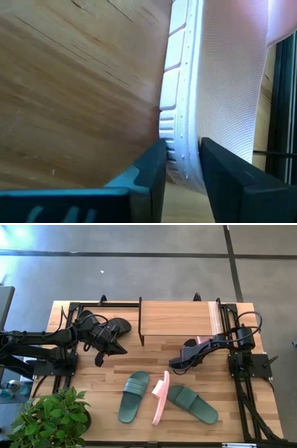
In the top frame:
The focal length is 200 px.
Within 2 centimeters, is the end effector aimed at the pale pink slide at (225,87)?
nope
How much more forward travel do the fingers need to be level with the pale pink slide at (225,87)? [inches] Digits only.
2.1
